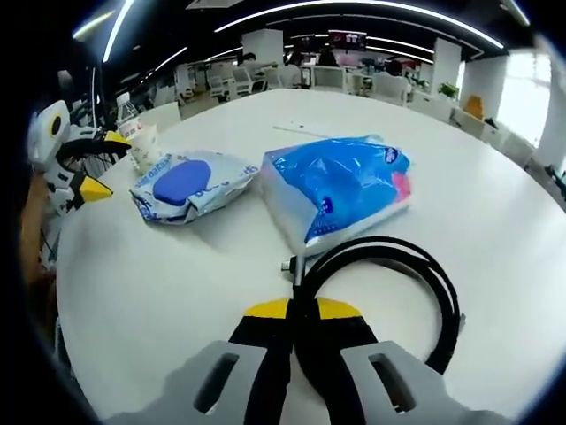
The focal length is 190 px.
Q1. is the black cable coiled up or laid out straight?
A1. The black cable is coiled into loops.

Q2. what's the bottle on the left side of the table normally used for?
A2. holding a drink

Q3. In this picture, how far from the camera is point (439, 217)? Answer in mm. Roughly is fine.
A3. ~177 mm.

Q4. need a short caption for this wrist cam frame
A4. A gripper at a white table with a black cable, two soft plastic packs and a bottle in an open office.

Q5. Identify the one closer to the camera: point (202, 161) or the blue bag near (340, 195).
A5. The blue bag near (340, 195).

